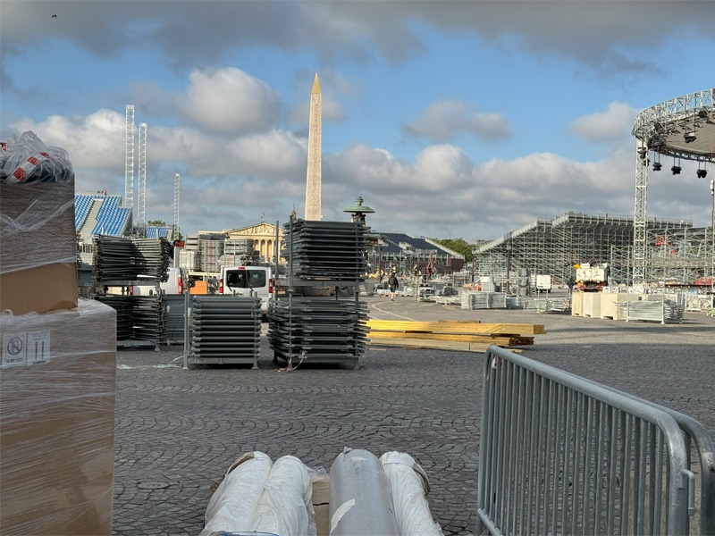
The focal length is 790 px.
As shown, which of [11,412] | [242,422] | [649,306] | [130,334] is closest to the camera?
[11,412]

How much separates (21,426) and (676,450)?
109 inches

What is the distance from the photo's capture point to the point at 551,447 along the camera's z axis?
12.7 ft

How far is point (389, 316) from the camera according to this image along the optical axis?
3130 centimetres

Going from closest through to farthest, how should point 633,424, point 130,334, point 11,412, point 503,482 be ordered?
point 633,424, point 11,412, point 503,482, point 130,334

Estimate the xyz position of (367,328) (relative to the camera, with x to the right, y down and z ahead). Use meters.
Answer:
(0.18, 1.07, 14.06)

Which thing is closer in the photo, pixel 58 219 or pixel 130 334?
pixel 58 219

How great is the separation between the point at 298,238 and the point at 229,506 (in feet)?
30.6

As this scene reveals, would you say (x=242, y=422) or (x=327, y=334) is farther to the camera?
(x=327, y=334)

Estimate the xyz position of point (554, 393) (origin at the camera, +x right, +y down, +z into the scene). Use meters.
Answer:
(0.96, 0.61, 3.87)

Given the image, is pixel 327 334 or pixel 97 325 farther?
pixel 327 334

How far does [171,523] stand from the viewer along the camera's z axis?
5.04 m

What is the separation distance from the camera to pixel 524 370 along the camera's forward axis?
4.33 m

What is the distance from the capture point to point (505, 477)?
4574mm

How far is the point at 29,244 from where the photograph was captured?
12.8ft

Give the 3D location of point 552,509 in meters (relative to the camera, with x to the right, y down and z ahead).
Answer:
(0.94, 1.16, 3.80)

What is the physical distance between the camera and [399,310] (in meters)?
37.7

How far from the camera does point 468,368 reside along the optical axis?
13.9 meters

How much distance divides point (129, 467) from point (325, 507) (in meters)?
2.20

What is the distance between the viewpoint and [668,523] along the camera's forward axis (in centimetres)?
271

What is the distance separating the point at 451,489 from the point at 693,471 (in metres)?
3.33

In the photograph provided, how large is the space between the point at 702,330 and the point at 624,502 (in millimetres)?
26422

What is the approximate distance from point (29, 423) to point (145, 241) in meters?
14.3
